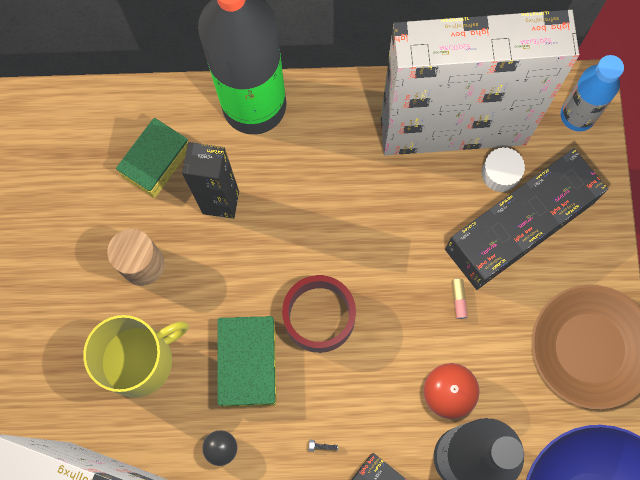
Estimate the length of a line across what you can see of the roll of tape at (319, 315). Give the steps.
Real size ≈ 9.5 cm
Edge pixels: (319, 275), (319, 352)
Size in pixels = 352 - 275 = 77 px
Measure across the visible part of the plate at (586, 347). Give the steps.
Real size ≈ 15.3 cm
Edge pixels: (586, 285), (586, 407)
Size in pixels = 407 - 285 = 122 px
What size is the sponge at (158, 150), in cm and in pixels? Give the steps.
Real size ≈ 8.9 cm
Edge pixels: (134, 184), (174, 130)
Size in pixels = √((174 - 134)² + (184 - 130)²) = 67 px
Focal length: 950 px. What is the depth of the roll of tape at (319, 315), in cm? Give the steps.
Distance from the camera = focal length · real size / size in pixels = 950 · 9.5 / 77 = 117.2 cm
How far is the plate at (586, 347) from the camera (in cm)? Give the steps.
Distance from the camera = focal length · real size / size in pixels = 950 · 15.3 / 122 = 119.1 cm
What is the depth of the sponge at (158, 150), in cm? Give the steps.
Distance from the camera = focal length · real size / size in pixels = 950 · 8.9 / 67 = 126.2 cm
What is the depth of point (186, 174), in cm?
108.0
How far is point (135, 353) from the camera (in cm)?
120.4
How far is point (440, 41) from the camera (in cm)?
99.7
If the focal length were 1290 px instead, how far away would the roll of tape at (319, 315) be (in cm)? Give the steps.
Distance from the camera = focal length · real size / size in pixels = 1290 · 9.5 / 77 = 159.2 cm
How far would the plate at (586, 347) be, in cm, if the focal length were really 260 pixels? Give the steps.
Distance from the camera = focal length · real size / size in pixels = 260 · 15.3 / 122 = 32.6 cm
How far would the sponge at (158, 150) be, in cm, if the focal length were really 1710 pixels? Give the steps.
Distance from the camera = focal length · real size / size in pixels = 1710 · 8.9 / 67 = 227.1 cm
